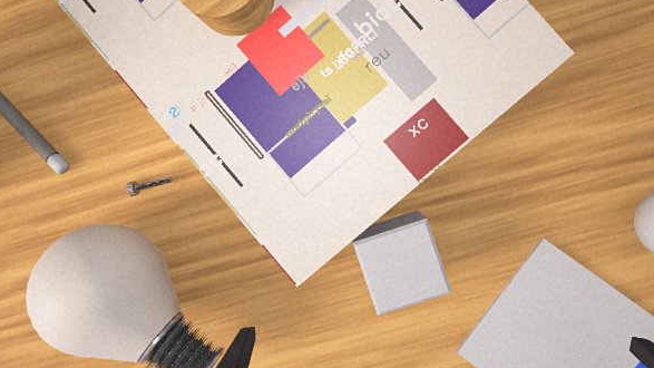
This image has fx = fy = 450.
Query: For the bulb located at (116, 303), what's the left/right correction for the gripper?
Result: Left by 4.5 inches
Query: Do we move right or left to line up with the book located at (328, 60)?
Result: Left
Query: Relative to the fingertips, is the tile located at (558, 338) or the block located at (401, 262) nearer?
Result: The block
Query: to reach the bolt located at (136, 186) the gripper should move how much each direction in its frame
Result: Left by 4.9 inches, up by 0.6 inches, forward by 3.8 inches
